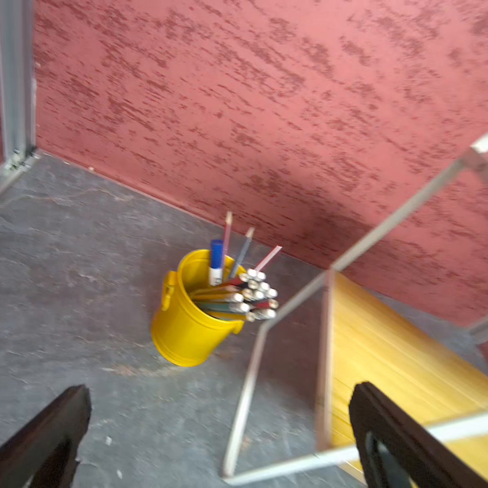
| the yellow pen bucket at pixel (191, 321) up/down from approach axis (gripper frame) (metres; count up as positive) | -0.116 |
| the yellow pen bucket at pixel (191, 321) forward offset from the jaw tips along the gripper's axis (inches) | 6.5 |
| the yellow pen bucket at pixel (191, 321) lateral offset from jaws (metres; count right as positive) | -0.030 |
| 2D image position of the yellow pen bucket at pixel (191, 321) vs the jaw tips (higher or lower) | higher |
